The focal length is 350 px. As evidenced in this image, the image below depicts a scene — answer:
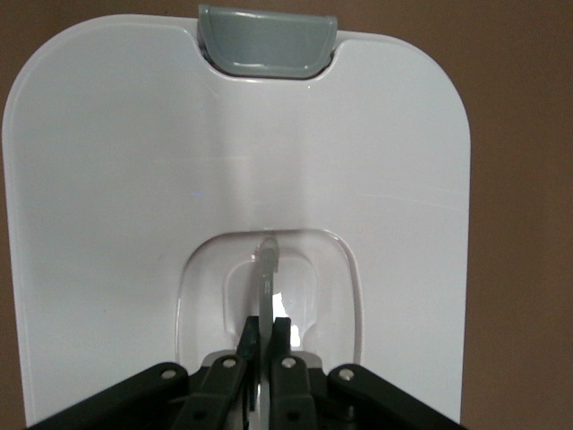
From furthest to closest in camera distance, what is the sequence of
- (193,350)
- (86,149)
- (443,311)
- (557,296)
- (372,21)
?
1. (557,296)
2. (372,21)
3. (443,311)
4. (193,350)
5. (86,149)

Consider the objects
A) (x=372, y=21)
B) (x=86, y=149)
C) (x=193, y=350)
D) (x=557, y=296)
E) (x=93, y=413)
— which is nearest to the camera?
(x=93, y=413)

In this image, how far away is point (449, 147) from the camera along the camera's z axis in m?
0.19

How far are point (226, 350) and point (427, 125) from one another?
0.16m

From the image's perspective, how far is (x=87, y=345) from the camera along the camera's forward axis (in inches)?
6.32

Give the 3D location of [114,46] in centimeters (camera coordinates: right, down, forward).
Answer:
(-7.8, -7.7, 15.3)

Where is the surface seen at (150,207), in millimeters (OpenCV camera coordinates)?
(-69, -6, 174)

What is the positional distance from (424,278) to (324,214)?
2.72 inches

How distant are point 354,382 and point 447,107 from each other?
0.512 feet

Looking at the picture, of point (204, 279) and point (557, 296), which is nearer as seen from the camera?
point (204, 279)

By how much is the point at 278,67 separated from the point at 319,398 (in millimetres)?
159

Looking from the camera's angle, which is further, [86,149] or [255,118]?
[255,118]

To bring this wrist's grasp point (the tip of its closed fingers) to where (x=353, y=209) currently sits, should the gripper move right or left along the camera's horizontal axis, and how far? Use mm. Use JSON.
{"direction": "right", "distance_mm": 46}

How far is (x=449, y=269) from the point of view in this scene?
0.20 m

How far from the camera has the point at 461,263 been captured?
0.20 meters

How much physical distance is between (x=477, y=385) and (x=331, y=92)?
1.226 ft

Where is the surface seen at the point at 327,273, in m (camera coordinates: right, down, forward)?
(0.021, 0.030, 0.192)

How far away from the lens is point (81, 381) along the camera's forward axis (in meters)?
0.16

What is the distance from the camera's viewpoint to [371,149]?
196 mm

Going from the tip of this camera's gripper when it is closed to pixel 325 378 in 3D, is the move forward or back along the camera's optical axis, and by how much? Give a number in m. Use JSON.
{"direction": "back", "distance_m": 0.047}

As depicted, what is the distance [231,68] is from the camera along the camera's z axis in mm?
182

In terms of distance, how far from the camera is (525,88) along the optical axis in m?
0.37

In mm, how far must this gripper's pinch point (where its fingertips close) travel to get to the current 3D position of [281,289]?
35

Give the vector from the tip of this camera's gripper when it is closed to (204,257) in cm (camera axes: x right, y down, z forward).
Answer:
(-3.3, -4.3, 1.3)

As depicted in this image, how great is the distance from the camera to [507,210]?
14.76 inches

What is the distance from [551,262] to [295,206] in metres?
0.36

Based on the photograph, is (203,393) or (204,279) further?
(204,279)
